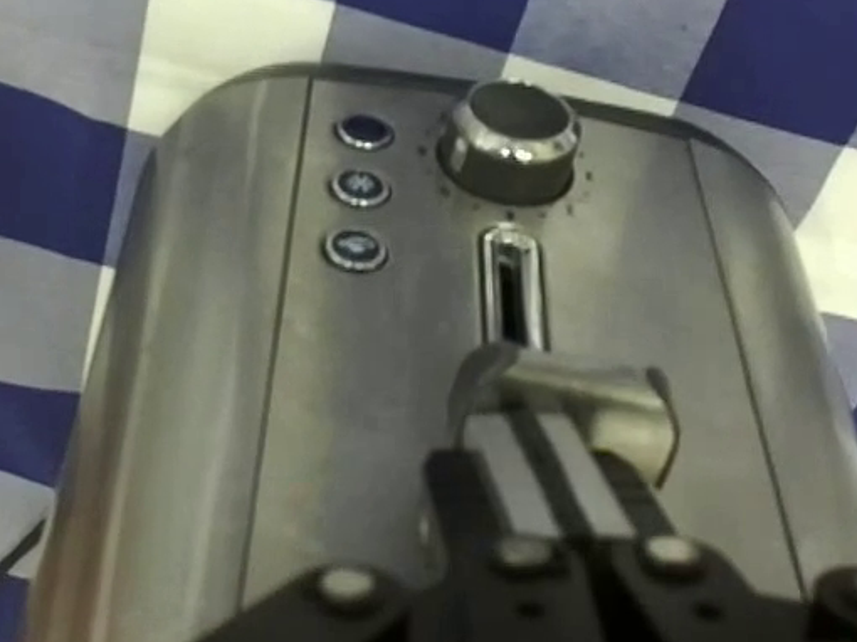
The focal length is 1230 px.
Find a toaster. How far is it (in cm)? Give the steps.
Position in the image: (412, 229)
Opposite edges: (76, 427), (801, 276)
Size in pixels = √((801 − 76)² + (427 − 276)²) = 741 px
Physical size ≈ 14.9 cm
Depth = focal length × physical size / size in pixels = 1230 × 14.9 / 741 = 24.7 cm
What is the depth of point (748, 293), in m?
0.24
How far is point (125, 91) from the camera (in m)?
0.30
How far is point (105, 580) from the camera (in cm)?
18.5
